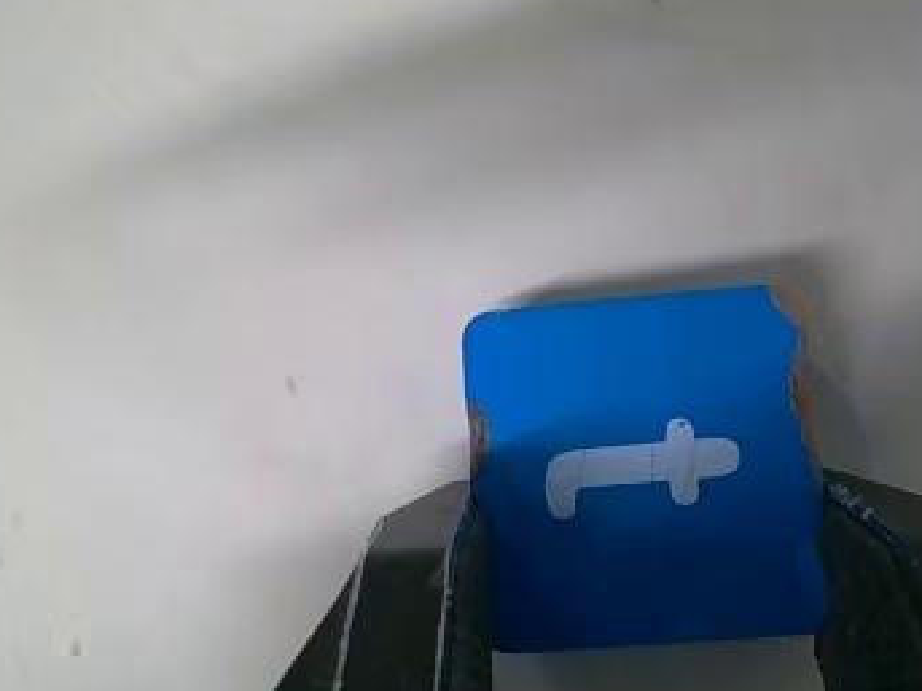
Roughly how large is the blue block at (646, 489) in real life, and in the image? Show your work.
Actual span ≈ 2.9 cm
Endpoints: (631, 300), (659, 640)
Apparent span = √((659 - 631)² + (640 - 300)²) = 341 px
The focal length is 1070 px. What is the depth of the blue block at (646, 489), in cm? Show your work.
Depth = focal length · actual span / apparent span = 1070 · 2.9 / 341 = 9.1 cm
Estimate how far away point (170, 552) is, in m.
0.11
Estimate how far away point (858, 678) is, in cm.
8.2
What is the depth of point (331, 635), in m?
0.07
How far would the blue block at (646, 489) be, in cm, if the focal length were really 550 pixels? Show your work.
Depth = focal length · actual span / apparent span = 550 · 2.9 / 341 = 4.7 cm
